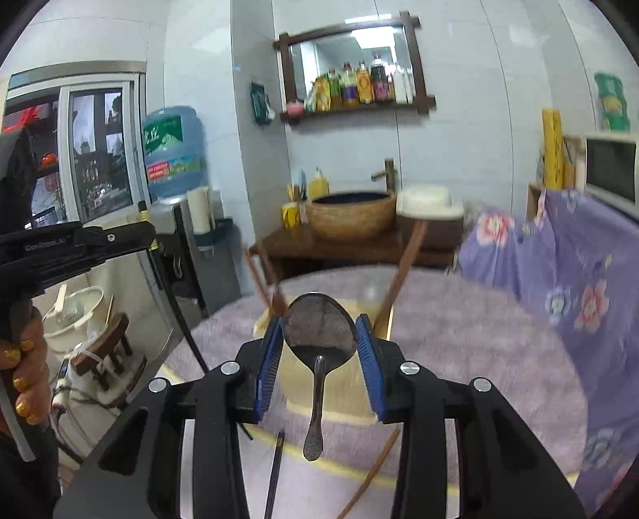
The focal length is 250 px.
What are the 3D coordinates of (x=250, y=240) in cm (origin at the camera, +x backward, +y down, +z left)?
(-108.7, -8.7, 31.1)

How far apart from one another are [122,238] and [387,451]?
1.134 feet

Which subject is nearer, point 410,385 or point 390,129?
point 410,385

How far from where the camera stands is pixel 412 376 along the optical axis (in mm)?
69

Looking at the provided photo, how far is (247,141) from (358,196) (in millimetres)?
565

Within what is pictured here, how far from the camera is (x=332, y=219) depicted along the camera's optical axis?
2.895ft

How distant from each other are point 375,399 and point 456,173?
1234 millimetres

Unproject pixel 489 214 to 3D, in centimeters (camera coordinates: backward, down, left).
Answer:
(-69.5, -15.2, -58.0)

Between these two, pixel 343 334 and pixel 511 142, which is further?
pixel 511 142

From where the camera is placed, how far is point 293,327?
11.4 cm

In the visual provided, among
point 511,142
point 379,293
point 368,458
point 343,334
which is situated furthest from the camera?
point 511,142

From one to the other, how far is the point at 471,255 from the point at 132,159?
1.485 m

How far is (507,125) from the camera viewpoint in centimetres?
81.0

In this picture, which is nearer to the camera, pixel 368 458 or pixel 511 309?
pixel 368 458

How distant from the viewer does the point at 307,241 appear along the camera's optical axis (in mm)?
997

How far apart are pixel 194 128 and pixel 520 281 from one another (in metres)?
1.363

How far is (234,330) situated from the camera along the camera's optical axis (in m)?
0.502

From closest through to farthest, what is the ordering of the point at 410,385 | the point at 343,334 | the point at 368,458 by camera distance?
the point at 410,385, the point at 343,334, the point at 368,458

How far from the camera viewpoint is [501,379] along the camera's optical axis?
0.277 meters

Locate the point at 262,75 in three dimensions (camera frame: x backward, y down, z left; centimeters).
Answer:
(-96.4, -90.8, 28.3)

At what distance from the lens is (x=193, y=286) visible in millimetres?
957

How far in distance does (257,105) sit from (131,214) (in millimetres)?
777

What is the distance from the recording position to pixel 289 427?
285 millimetres
